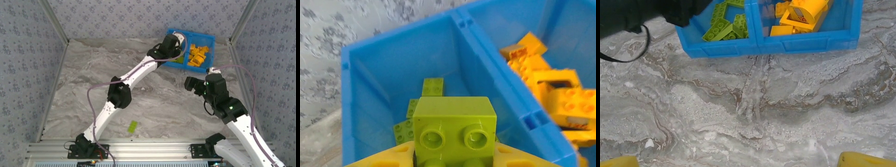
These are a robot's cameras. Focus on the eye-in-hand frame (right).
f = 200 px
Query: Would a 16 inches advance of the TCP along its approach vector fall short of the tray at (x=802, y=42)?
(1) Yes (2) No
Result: 2
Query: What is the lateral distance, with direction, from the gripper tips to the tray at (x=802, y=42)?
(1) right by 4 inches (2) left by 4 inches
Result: 1
